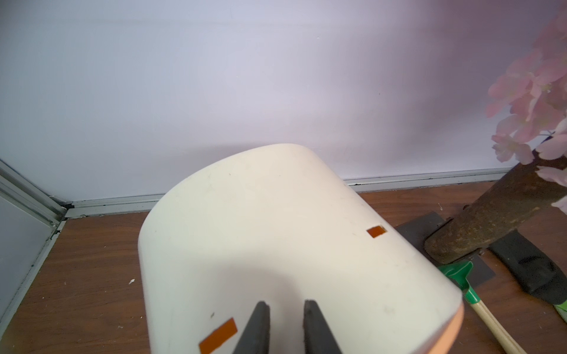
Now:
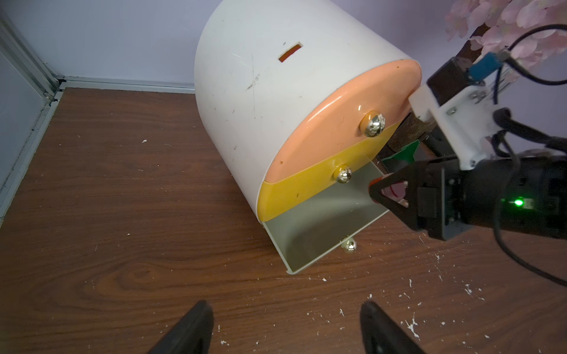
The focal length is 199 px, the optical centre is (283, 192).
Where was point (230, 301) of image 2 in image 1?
out of view
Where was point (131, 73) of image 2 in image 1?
[131, 192]
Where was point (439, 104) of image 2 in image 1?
moved
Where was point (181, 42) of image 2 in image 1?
[176, 162]
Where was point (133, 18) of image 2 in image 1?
[126, 152]
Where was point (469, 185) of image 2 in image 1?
moved
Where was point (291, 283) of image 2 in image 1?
out of view
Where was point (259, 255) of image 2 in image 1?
out of view
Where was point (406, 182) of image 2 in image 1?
moved
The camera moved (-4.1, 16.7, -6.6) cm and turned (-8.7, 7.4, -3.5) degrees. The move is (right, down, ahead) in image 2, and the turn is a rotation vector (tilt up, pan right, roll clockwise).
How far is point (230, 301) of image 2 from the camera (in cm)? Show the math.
In image 1: out of view, so can't triangulate
Estimated depth ≈ 28.5 cm
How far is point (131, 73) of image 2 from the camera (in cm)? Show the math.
In image 1: (131, 192)
Lens distortion: small, but non-square pixels can throw off triangulation
Estimated depth ≈ 44.7 cm
